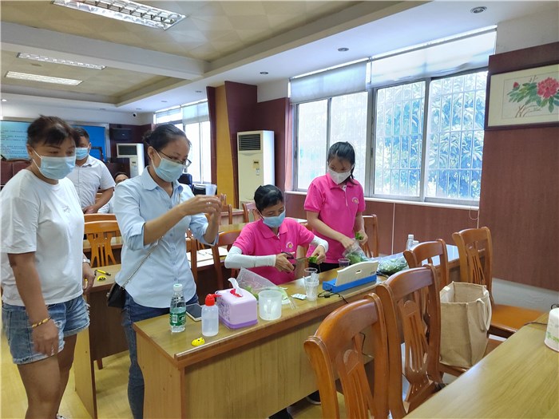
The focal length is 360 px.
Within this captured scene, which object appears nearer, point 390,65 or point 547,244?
point 547,244

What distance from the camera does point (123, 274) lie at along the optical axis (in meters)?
1.39

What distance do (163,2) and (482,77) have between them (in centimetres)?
334

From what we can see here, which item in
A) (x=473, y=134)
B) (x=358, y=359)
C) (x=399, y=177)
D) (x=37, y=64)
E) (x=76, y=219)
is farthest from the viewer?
(x=37, y=64)

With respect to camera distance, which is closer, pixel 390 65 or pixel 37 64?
pixel 390 65

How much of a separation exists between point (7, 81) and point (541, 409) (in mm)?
9192

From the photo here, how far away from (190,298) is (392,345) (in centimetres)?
84

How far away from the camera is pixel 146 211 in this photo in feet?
4.57

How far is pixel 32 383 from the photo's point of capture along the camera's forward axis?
1.32m

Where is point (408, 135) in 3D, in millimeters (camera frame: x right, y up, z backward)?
(1584, 912, -4375)

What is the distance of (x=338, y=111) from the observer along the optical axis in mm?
5156

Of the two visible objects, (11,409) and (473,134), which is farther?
(473,134)

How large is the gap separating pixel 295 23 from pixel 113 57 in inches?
98.6

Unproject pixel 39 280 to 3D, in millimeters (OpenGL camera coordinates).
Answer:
(-855, -253, -1270)

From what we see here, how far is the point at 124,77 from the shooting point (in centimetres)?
652

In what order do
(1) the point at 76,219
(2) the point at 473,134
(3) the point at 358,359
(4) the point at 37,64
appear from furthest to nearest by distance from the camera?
(4) the point at 37,64, (2) the point at 473,134, (1) the point at 76,219, (3) the point at 358,359

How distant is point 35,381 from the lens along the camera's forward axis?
1.32 m

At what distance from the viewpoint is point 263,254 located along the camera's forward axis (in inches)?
76.7

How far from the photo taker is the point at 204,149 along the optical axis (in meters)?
7.99

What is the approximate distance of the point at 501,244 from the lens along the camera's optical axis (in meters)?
3.43

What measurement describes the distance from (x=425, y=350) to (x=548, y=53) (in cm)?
308

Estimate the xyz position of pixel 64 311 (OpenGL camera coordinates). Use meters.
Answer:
(-0.85, -0.40, -1.40)

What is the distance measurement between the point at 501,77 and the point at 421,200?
1529mm
